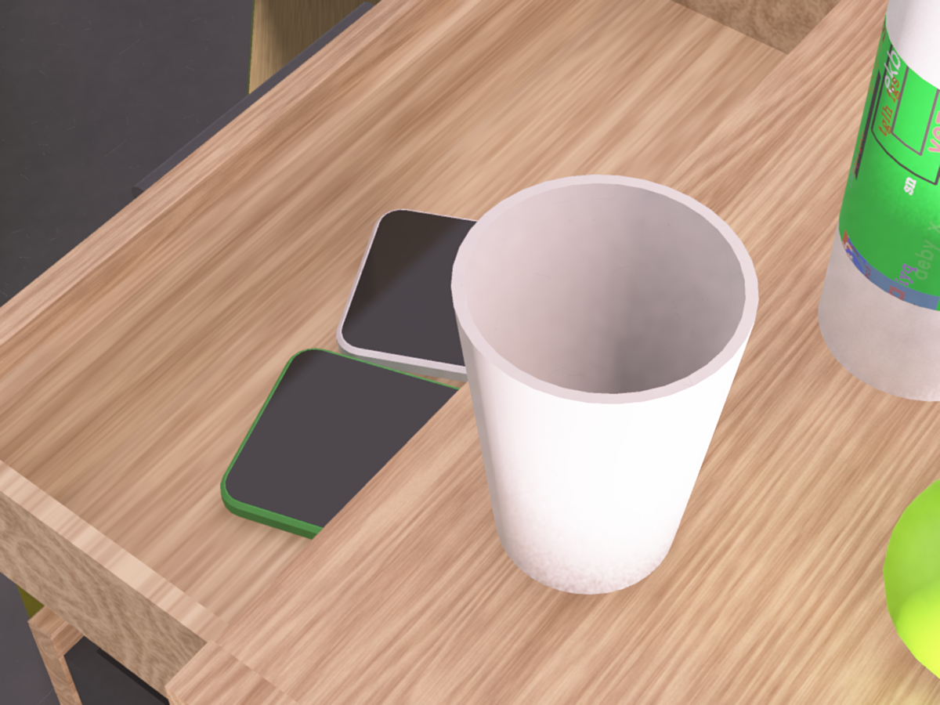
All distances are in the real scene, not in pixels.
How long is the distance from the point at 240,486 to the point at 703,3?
31.9 cm

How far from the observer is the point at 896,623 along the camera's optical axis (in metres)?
0.434

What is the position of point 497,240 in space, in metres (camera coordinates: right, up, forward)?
(0.007, 0.028, 0.424)

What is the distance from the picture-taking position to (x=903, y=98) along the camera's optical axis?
435 mm

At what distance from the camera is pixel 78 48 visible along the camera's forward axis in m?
2.719

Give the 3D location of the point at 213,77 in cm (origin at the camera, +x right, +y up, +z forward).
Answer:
(-39.8, 42.6, 267.4)

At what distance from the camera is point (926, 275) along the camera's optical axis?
1.533 ft

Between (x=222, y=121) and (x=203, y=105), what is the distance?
2.017 meters

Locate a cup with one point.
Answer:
[605, 327]

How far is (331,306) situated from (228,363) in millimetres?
47

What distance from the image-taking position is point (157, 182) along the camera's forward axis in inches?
23.35

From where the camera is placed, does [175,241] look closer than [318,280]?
Yes

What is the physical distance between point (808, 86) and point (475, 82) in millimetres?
161

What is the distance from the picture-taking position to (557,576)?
460 millimetres

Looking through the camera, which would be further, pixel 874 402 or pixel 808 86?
pixel 808 86

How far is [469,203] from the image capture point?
69.6cm

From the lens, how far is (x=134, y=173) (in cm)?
254.2
